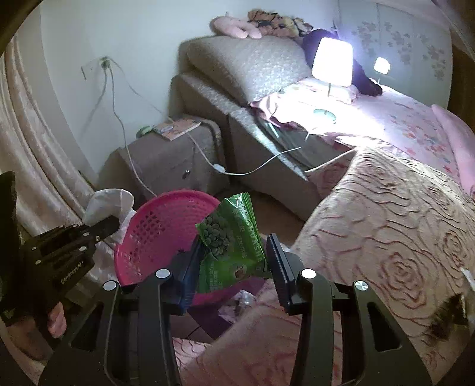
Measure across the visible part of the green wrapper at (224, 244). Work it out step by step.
True size ≈ 4.6 cm
Edge pixels: (216, 209), (234, 284)
Size in pixels = √((234 - 216)² + (284 - 209)²) = 77 px
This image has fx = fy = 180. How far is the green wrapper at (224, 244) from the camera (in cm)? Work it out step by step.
Depth = focal length · true size / size in pixels = 180 · 4.6 / 77 = 10.8 cm
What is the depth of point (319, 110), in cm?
71.3
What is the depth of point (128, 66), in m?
0.647
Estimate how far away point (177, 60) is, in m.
0.812
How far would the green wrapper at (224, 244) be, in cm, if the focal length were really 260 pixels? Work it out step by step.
Depth = focal length · true size / size in pixels = 260 · 4.6 / 77 = 15.5 cm
